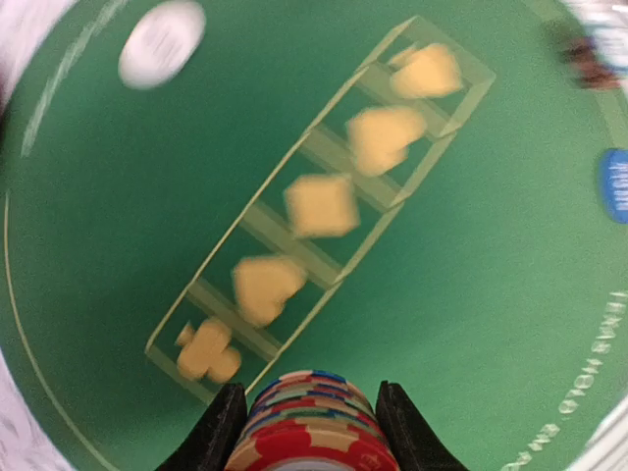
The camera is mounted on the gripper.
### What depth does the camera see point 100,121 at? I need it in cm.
Close to 16 cm.

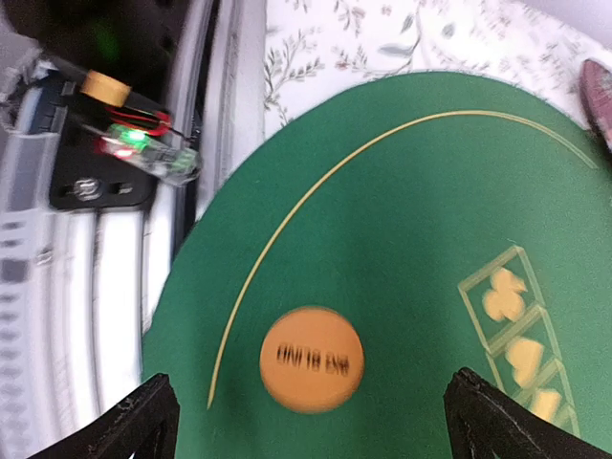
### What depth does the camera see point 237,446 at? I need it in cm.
Close to 13 cm.

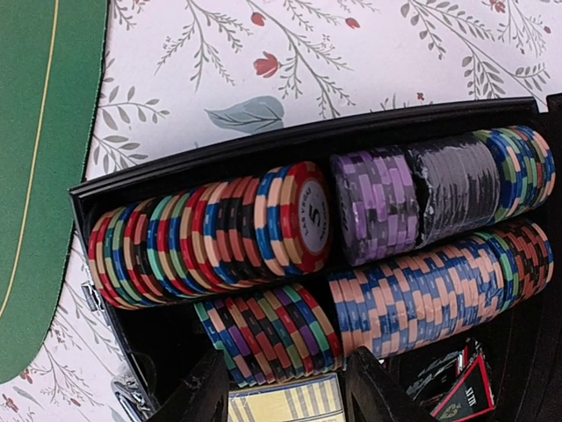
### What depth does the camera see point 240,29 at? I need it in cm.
Close to 12 cm.

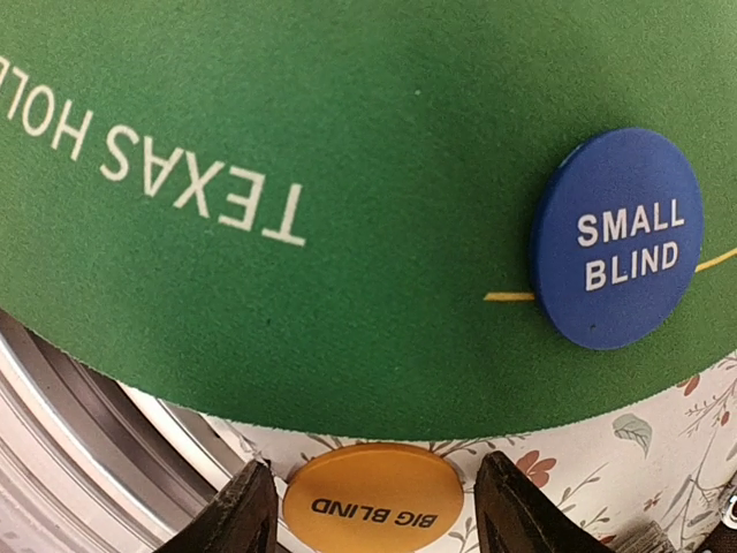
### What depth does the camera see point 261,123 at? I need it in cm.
Close to 6 cm.

